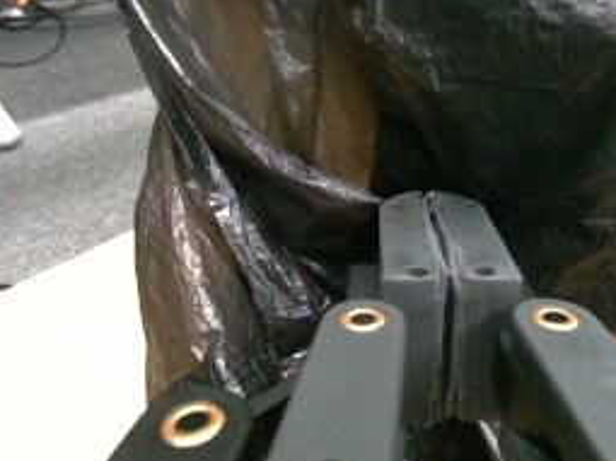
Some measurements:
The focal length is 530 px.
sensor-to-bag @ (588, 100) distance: 8.9 centimetres
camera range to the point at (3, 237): 118.7 centimetres
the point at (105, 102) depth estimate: 152.1 centimetres
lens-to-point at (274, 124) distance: 12.5 centimetres
